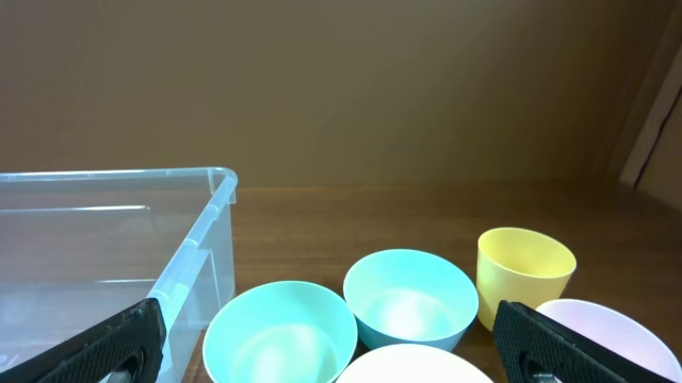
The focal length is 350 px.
On the horizontal axis of the image, the blue bowl at (410, 294) is positioned relative to the gripper on the right.
For horizontal centring in the image, the yellow cup at (526, 262) has to move to the left.
In this photo, the way the container at (117, 234) must go, left or right, to reach the pink cup at (600, 323) is right.
From the mint-green bowl at (280, 338), the jaws are off to the right as seen in the photo.
